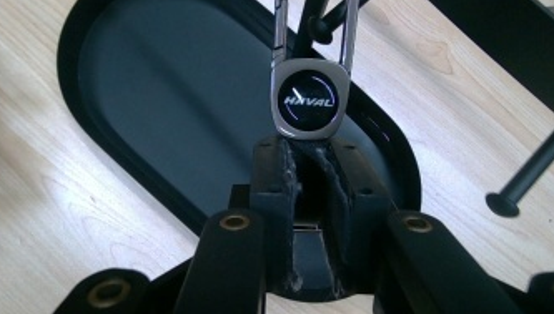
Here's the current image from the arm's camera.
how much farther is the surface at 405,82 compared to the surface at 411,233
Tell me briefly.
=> 22.7 centimeters.
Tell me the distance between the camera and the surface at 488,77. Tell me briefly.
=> Estimated at 30.1 centimeters.
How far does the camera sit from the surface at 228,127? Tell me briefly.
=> About 28.4 centimeters.
